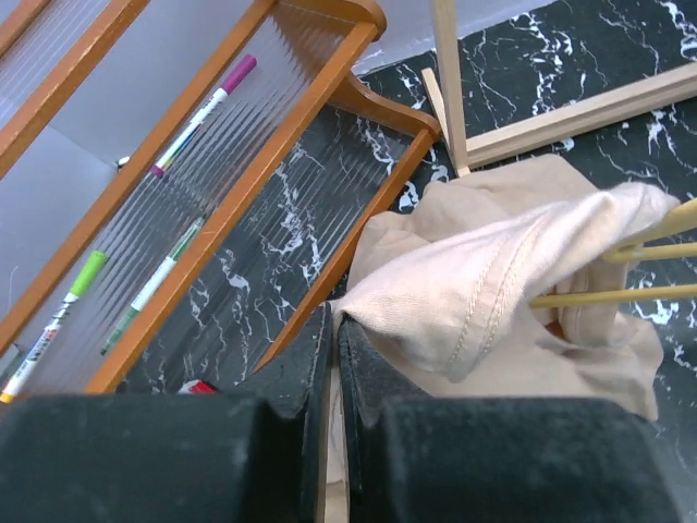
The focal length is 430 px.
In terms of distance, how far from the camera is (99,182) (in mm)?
635

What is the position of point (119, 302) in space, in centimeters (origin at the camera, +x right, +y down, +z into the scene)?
(-18.2, 3.1, 34.8)

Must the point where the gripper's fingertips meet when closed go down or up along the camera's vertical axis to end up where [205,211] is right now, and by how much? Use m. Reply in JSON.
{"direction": "up", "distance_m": 0.063}

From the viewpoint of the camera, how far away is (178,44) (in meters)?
0.498

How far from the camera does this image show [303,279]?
0.482 metres

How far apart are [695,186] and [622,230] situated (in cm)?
34.6

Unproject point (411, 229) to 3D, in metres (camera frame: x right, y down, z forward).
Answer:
(0.067, -0.034, 0.409)

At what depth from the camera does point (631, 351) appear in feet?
1.066

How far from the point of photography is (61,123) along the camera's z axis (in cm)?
57.3

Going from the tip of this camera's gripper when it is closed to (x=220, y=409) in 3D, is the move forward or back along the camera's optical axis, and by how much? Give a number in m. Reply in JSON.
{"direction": "back", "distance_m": 0.116}

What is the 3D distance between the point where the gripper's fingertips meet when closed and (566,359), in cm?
23.6

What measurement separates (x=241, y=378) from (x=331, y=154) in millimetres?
286

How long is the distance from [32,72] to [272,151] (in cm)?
16.5

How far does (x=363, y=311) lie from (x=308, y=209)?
1.273ft

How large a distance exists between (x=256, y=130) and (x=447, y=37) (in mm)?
171

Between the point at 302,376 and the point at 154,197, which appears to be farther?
the point at 154,197

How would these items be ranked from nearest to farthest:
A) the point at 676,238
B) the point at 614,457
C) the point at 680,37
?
1. the point at 614,457
2. the point at 676,238
3. the point at 680,37

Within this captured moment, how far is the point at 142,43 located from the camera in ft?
1.612

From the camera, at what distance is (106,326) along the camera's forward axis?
0.345 metres

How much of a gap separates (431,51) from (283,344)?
40.6cm

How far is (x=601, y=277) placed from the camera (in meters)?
0.229

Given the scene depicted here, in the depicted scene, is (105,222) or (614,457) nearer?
(614,457)

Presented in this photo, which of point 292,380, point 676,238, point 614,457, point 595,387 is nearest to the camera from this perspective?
point 614,457

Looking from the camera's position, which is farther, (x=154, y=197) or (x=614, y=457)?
(x=154, y=197)

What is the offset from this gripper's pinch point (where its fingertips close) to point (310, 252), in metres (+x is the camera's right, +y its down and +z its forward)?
(-0.032, -0.033, 0.341)

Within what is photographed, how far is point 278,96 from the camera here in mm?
379

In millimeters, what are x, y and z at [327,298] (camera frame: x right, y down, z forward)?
(-14, 36, 463)
